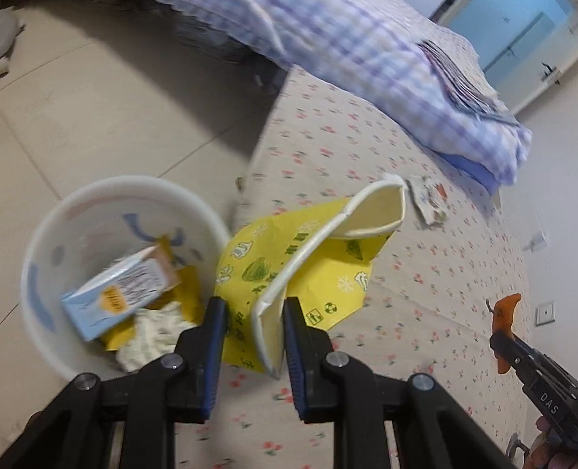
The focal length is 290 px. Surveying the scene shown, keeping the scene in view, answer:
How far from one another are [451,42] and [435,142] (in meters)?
1.289

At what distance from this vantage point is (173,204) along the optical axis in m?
0.244

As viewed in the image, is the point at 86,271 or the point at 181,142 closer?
the point at 86,271

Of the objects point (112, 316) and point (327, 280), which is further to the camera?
point (112, 316)

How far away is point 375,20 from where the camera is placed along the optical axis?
426mm

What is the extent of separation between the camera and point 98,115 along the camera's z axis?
1.770 feet

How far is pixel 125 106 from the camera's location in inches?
22.97

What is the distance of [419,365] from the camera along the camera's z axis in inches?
10.80

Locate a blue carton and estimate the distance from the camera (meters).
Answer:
[116, 296], 0.227 meters

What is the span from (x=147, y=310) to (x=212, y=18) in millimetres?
614

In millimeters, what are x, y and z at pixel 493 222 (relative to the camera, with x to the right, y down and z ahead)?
(449, -25, 509)

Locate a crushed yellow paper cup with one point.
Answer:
[312, 239]

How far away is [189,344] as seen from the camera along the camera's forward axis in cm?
8.3

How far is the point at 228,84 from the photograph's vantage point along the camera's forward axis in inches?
30.49

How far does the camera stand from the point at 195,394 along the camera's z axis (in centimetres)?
6.4

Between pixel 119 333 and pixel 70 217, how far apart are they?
0.412ft

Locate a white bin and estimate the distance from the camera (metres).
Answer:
[45, 230], 0.178 metres

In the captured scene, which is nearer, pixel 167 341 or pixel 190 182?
pixel 167 341

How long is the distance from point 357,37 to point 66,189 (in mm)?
645

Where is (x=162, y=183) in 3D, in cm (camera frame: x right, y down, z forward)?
(-11.0, -4.5, 23.2)
